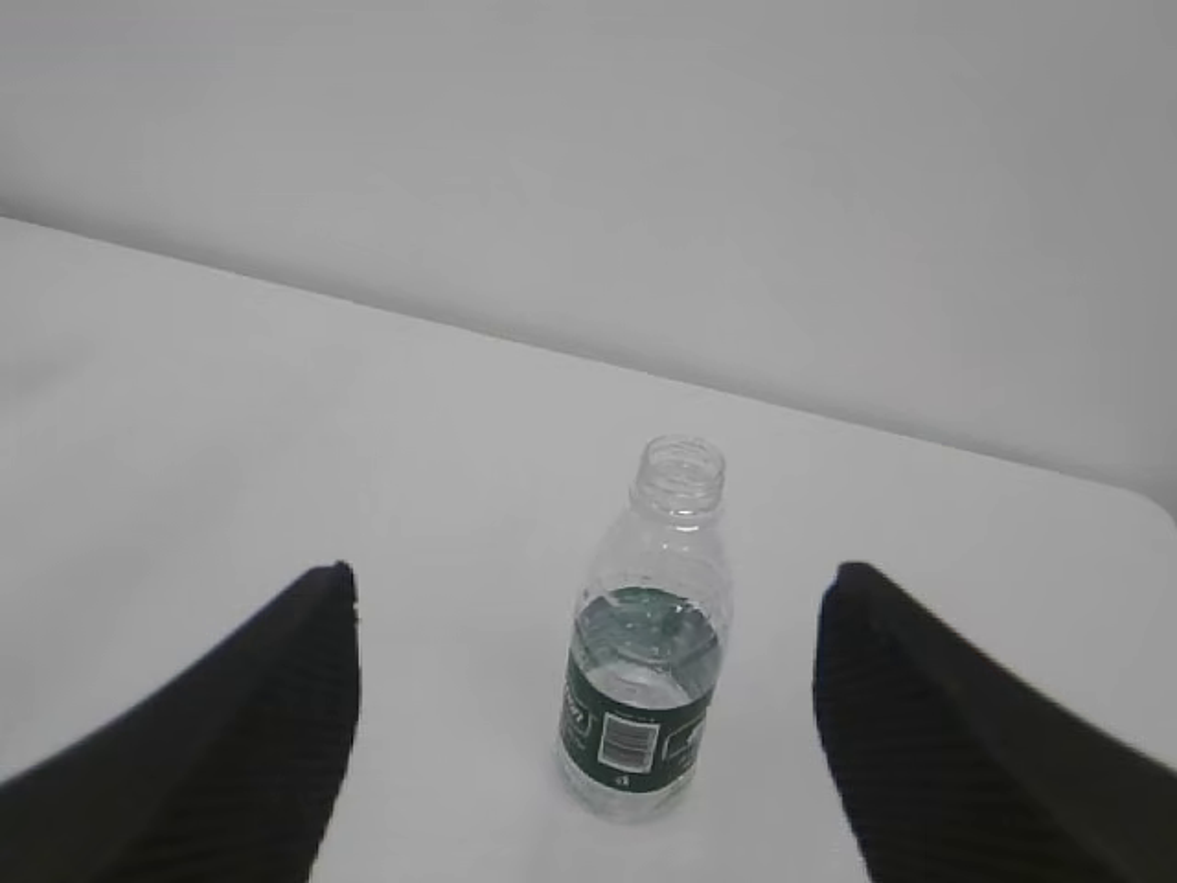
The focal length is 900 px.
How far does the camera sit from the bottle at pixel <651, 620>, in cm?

32.1 cm.

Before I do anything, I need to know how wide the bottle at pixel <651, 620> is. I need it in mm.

56 mm.

